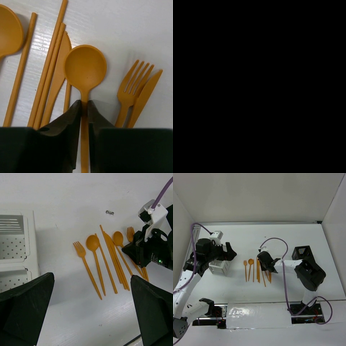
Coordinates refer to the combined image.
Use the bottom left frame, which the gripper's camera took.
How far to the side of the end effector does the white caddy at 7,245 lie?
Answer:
0.199 m to the left
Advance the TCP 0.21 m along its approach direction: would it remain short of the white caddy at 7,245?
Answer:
no
